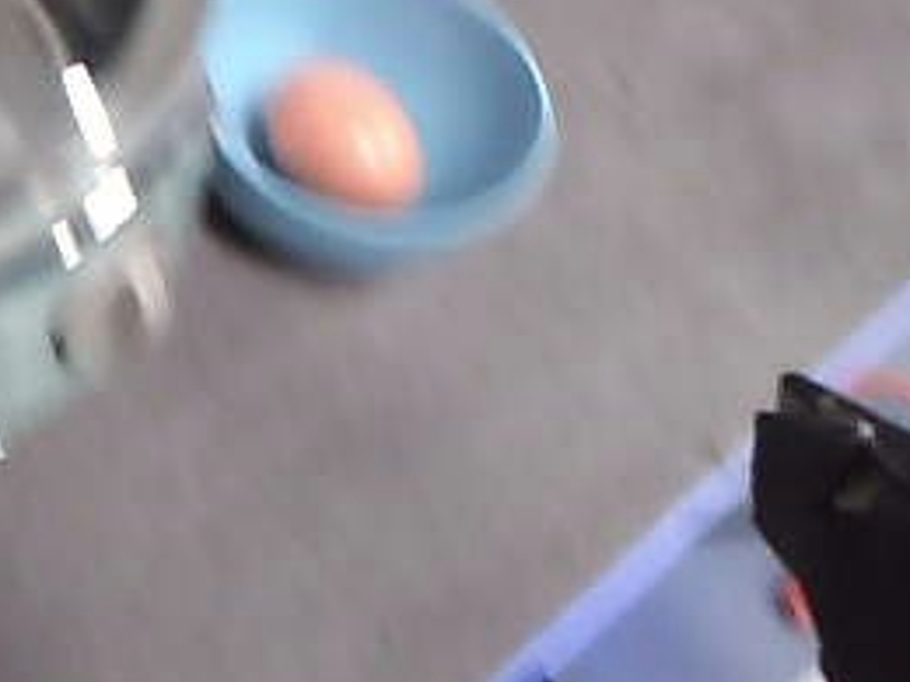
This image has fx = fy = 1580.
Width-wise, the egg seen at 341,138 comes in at 0.055 metres.
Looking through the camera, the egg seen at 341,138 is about 0.503 metres away.
